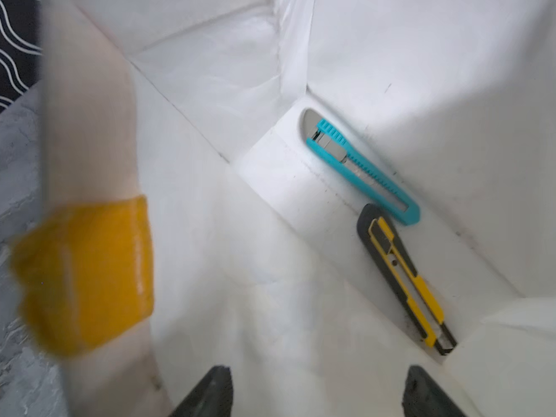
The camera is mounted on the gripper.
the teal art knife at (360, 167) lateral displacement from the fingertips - Right: 4.4 centimeters.
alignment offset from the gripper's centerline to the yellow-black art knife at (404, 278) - Right: 8.5 centimeters, then down: 8.2 centimeters.
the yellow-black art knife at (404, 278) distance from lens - 27.9 centimeters.
